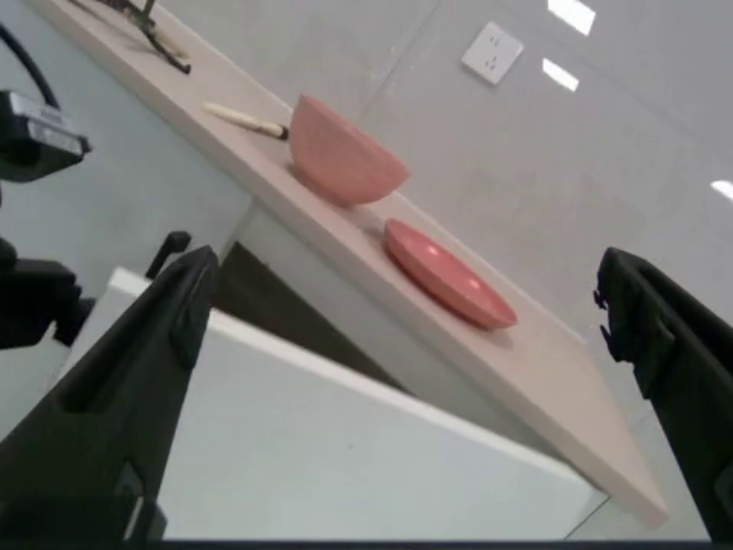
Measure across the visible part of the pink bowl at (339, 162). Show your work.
Physical span ≈ 12.0 cm
Edges: (291, 126), (384, 196)
Apparent span = √((384 - 291)² + (196 - 126)²) = 116 px
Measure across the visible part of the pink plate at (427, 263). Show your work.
Physical span ≈ 14.8 cm
Edges: (385, 229), (505, 326)
Apparent span = √((505 - 385)² + (326 - 229)²) = 154 px
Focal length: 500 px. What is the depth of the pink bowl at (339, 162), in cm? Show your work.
Depth = focal length · physical span / apparent span = 500 · 12.0 / 116 = 51.7 cm
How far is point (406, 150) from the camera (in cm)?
100.8
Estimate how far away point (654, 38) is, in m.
0.825
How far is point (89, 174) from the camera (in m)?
0.514
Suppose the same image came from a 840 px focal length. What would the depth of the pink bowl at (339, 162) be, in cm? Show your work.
Depth = focal length · physical span / apparent span = 840 · 12.0 / 116 = 86.9 cm
